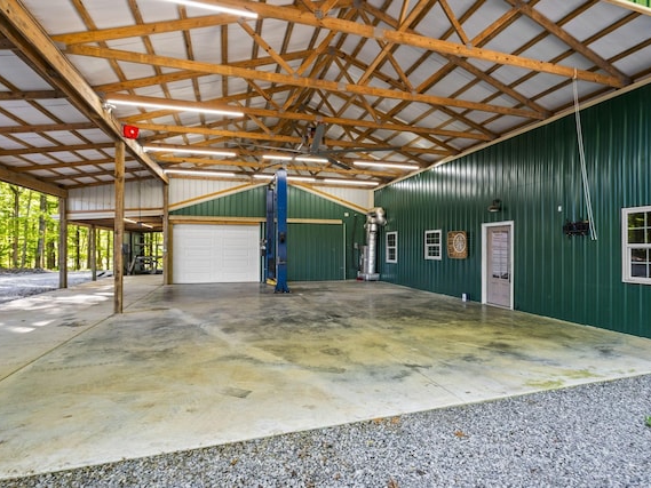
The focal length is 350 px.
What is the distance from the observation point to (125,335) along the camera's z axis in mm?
5234

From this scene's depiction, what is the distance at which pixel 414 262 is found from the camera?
11118mm

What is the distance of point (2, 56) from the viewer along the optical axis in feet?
15.4

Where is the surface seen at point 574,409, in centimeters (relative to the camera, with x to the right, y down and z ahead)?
(200, 133, 276)

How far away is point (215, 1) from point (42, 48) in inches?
85.1

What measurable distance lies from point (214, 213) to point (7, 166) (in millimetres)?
5687

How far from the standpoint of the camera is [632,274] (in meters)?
5.13

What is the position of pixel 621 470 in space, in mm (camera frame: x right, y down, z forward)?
(1733, 1324, 2007)

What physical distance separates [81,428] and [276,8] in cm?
434

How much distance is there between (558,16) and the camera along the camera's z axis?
473cm

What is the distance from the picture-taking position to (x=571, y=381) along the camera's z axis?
3.35 meters

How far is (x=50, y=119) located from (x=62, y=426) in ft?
21.0

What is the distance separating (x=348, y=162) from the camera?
10.7 metres

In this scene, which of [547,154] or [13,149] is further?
[13,149]

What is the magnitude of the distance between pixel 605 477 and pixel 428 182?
30.4ft

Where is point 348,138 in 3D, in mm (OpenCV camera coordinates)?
(773, -3494, 11723)

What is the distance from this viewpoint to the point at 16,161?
893 centimetres

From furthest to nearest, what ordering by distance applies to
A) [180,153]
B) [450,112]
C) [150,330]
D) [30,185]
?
[180,153]
[30,185]
[450,112]
[150,330]

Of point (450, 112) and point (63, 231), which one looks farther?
point (63, 231)

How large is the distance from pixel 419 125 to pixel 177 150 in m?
6.25

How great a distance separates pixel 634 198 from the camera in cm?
507

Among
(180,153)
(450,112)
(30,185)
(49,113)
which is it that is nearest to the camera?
(49,113)

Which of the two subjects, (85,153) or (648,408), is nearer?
(648,408)
